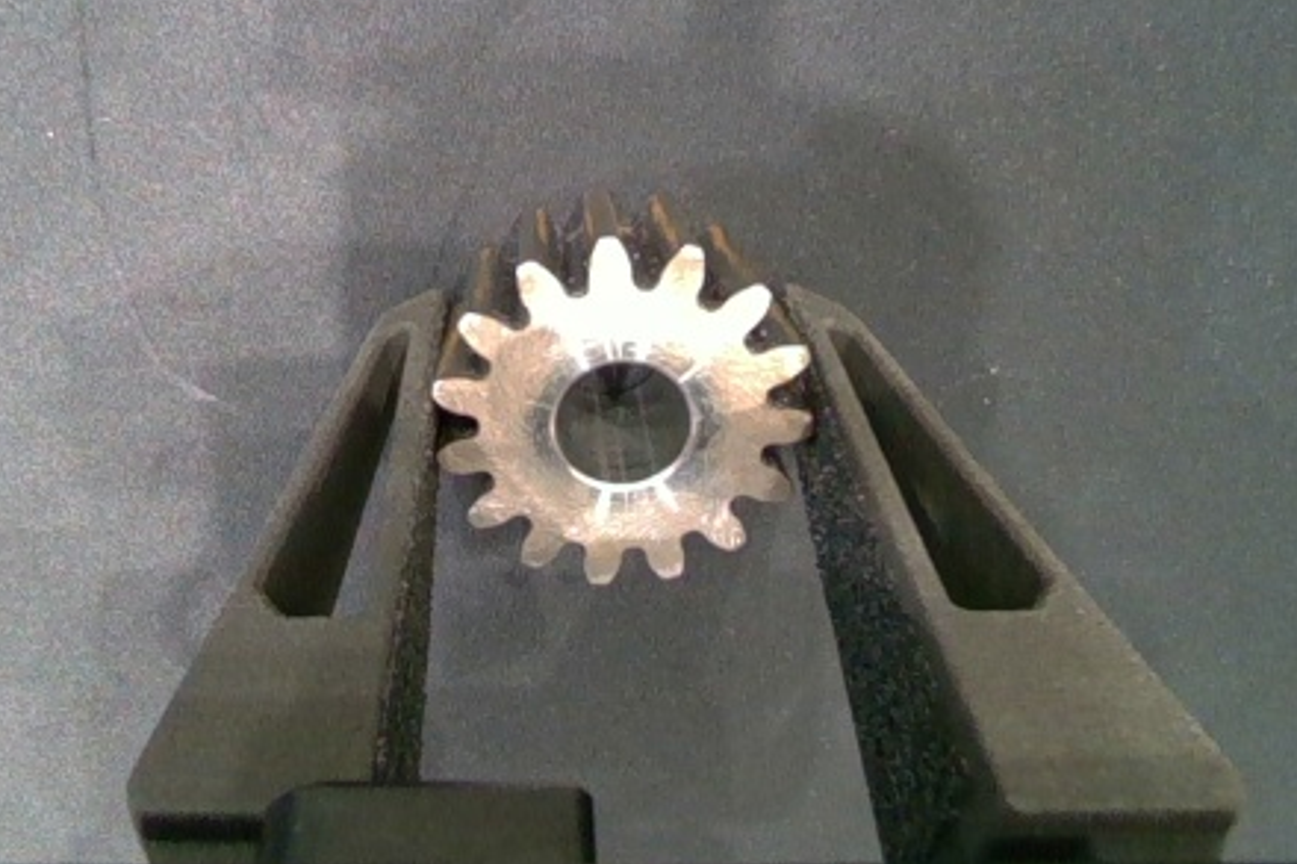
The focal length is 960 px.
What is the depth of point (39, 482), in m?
0.14
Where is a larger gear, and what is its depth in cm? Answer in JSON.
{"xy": [629, 325], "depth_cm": 9.7}
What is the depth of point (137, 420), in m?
0.13
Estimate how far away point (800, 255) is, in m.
0.12
